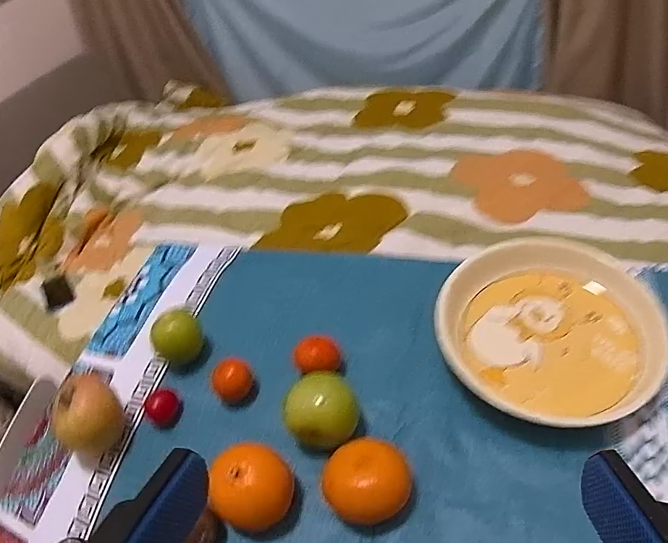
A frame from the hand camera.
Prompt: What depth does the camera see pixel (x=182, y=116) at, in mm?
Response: 1410mm

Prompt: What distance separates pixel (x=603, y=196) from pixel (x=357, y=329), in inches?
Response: 26.7in

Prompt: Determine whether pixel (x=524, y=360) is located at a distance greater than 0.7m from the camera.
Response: No

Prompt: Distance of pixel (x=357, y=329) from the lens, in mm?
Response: 396mm

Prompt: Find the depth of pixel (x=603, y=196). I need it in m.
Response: 0.774m

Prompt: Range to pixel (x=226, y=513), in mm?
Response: 253mm

